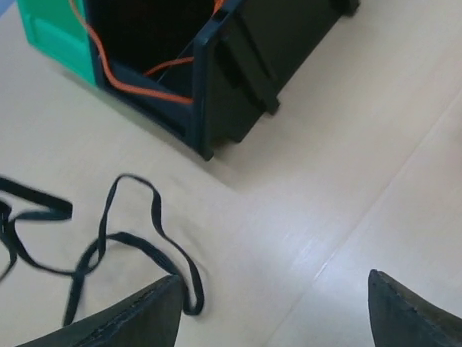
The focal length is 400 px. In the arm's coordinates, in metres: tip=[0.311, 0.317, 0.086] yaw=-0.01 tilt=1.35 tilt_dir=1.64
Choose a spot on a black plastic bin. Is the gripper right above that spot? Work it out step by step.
Black plastic bin: at (247, 48)
Spot straight below the gripper: (316, 319)
Gap right in the picture ≈ -0.015 m
Gap up in the picture ≈ 0.130 m
Picture right, in the arm's axes = (cos(yaw), sin(yaw)) = (cos(-0.01), sin(-0.01)) = (1.000, -0.010)
Picture up, in the arm's axes = (-sin(yaw), cos(yaw)) = (0.010, 1.000)
Move = gap right × picture right + gap up × picture up = -0.015 × (1.000, -0.010) + 0.130 × (0.010, 1.000) = (-0.014, 0.130) m
Target = tip + move = (0.311, 0.317) + (-0.014, 0.130) = (0.297, 0.447) m
Length of the move = √((-0.014)² + 0.130²) = 0.131 m
Lined up (within 0.02 m)? 0.131 ≥ 0.02, so no
